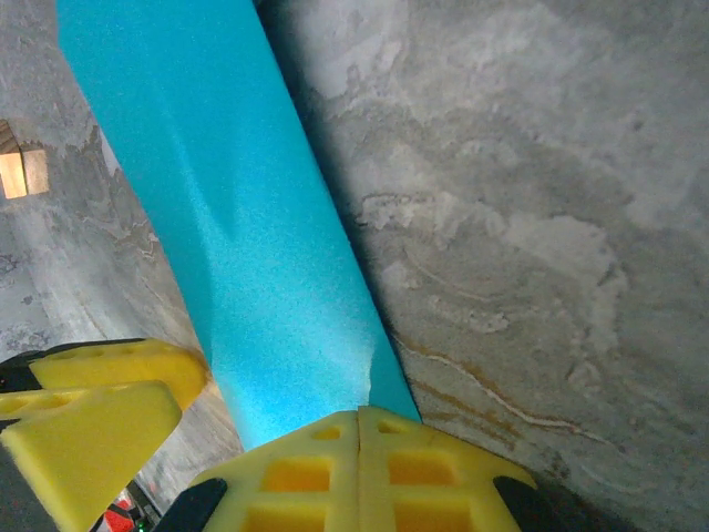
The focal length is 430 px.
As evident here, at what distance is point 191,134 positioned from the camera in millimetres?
103

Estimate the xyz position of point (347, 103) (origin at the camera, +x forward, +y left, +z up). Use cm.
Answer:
(6.8, 0.1, 2.6)

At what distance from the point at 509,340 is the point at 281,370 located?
6.8cm

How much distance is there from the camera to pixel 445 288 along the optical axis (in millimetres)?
66

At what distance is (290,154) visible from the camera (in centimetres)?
7.8

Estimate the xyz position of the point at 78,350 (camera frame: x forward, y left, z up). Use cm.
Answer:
(16.9, 11.0, -3.3)

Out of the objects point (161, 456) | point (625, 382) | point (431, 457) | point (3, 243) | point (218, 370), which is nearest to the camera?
point (625, 382)

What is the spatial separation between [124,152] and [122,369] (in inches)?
3.03

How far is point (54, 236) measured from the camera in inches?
12.74

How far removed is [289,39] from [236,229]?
0.046 metres

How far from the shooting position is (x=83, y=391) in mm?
122

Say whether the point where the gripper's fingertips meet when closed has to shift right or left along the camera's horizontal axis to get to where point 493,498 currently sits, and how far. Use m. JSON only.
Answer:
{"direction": "right", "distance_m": 0.018}

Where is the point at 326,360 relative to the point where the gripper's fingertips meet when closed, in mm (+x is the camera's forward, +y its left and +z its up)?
(2, 8, 15)

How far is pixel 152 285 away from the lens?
17.8 cm

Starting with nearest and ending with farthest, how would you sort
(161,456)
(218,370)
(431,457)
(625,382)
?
(625,382), (431,457), (218,370), (161,456)

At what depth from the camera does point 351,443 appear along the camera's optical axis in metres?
0.075

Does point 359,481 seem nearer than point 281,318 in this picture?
Yes

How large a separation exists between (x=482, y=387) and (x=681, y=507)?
2.7 cm

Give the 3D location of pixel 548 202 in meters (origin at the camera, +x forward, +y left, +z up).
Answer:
(0.051, -0.023, 0.008)

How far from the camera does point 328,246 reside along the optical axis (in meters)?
0.080

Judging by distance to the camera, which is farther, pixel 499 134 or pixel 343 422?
pixel 343 422

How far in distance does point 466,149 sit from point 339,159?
0.025 metres

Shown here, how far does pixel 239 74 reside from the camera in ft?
0.265

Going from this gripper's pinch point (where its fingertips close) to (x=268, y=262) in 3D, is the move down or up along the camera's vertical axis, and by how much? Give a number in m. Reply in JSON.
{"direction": "up", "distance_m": 0.036}

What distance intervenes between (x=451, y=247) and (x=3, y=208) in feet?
2.183

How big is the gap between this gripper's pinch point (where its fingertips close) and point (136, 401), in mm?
70
